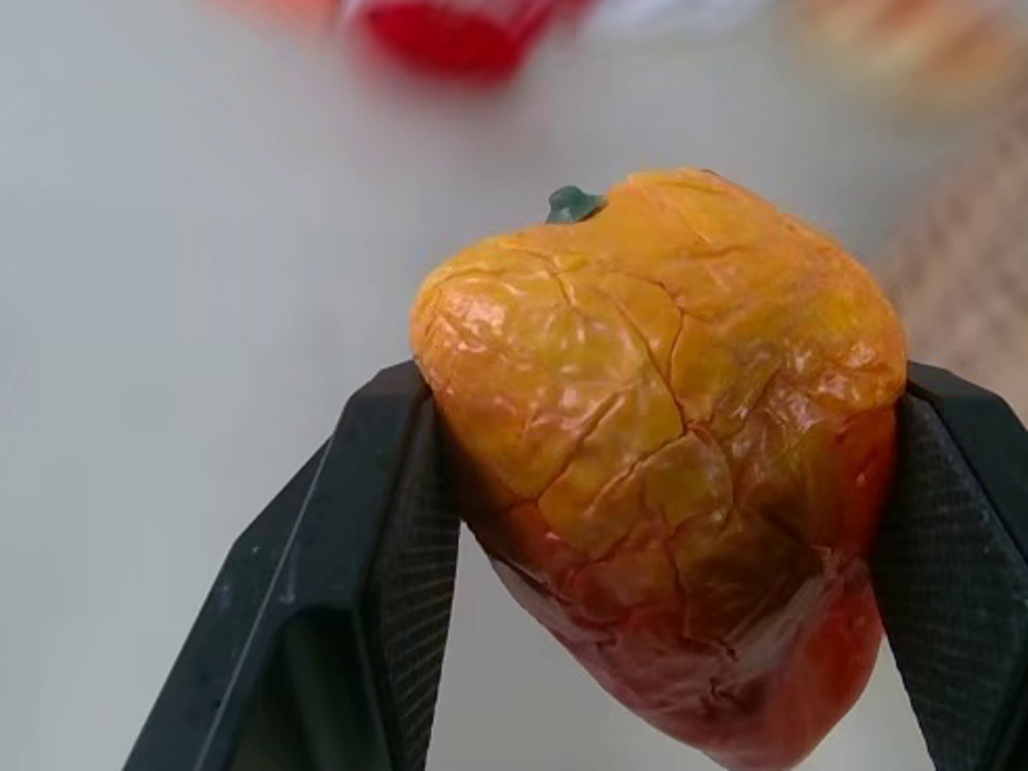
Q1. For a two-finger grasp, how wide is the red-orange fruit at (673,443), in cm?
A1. approximately 4.5cm

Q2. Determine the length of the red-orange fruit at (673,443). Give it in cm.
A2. approximately 6.7cm

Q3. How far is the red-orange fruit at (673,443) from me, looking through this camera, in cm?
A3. approximately 7.4cm

